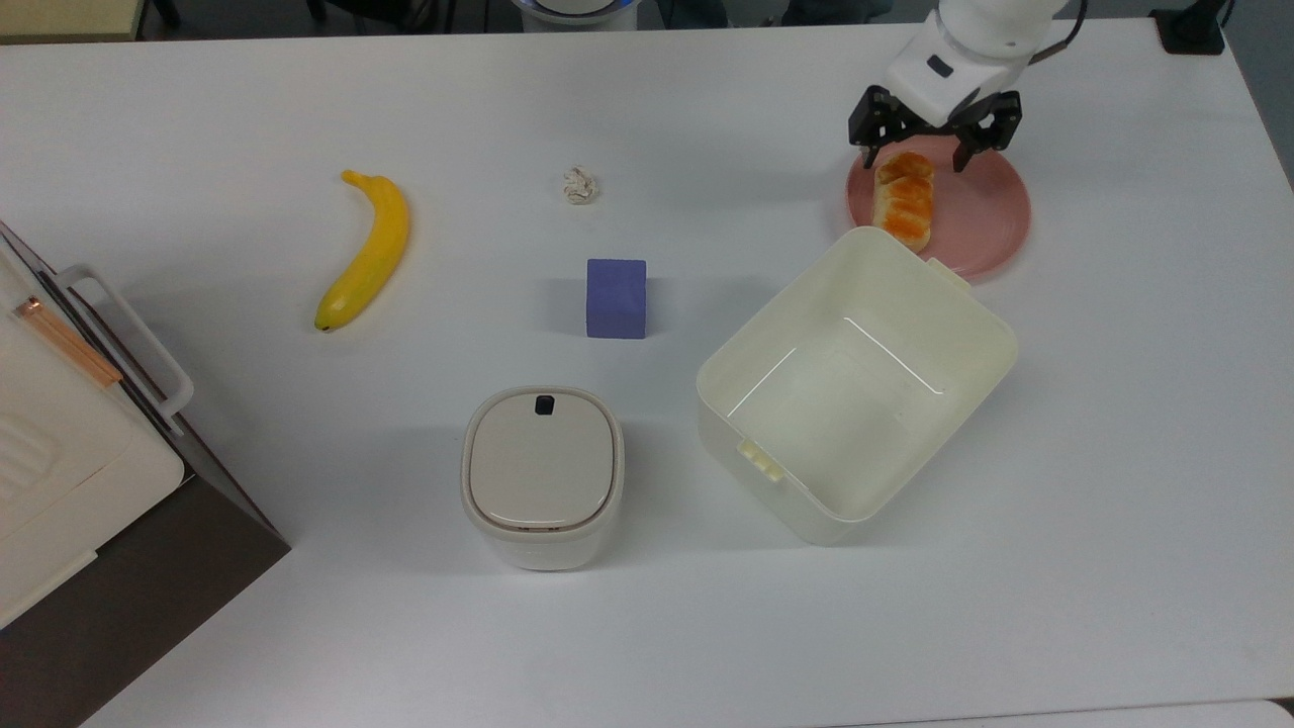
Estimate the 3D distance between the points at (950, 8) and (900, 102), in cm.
13.0
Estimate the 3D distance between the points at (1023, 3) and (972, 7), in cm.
4.2
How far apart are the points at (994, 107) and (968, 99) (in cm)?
11.6
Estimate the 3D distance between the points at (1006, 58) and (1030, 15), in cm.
4.7
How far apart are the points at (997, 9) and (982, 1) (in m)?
0.013
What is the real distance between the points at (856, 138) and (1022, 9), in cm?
22.7
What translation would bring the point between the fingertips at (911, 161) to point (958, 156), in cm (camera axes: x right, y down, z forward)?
4.4, -0.2, -1.3
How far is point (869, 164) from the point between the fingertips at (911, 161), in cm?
4.7
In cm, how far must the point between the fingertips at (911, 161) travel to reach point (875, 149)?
5.9
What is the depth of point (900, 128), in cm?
85.0
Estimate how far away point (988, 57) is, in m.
0.706
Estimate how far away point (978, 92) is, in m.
0.731
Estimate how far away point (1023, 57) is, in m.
0.711
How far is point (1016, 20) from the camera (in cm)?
66.9
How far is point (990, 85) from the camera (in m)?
0.728
